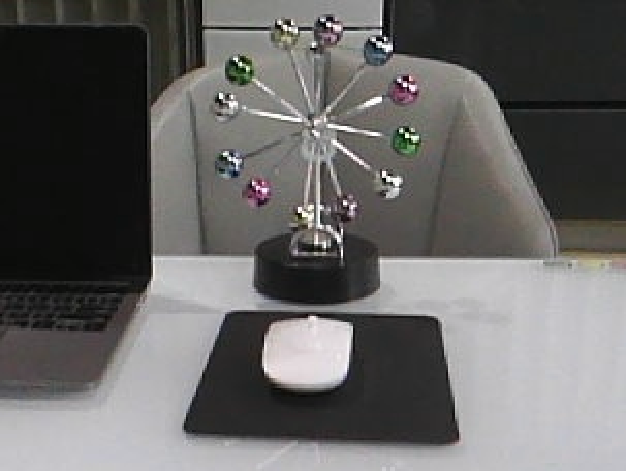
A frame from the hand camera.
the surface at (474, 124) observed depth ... 102.8 cm
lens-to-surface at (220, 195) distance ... 104.0 cm
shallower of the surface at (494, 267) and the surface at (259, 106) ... the surface at (494, 267)
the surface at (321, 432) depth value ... 59.1 cm
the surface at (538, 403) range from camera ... 63.6 cm
